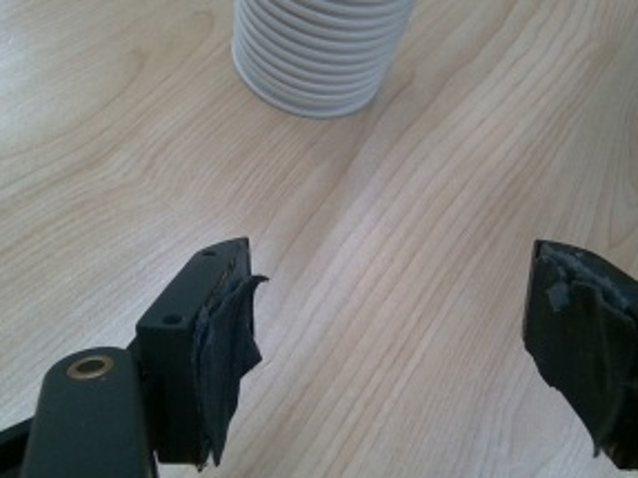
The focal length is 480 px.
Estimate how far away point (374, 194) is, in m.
0.208
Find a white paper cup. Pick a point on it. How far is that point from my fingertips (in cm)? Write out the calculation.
Where the fingertips would meet: at (385, 275), depth ≈ 11.2 cm
White paper cup: at (314, 47), depth ≈ 18.6 cm
Ahead = object depth - fingertip depth = 18.6 - 11.2 = 7.4 cm
Right of the fingertips ≈ -2.1 cm
Down from the fingertips ≈ -8.7 cm
Distance = √(ahead² + right² + down²) = √(7.4² + (-2.1)² + (-8.7)²) = 11.6 cm
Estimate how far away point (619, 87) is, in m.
0.289
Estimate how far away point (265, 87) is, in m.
0.210
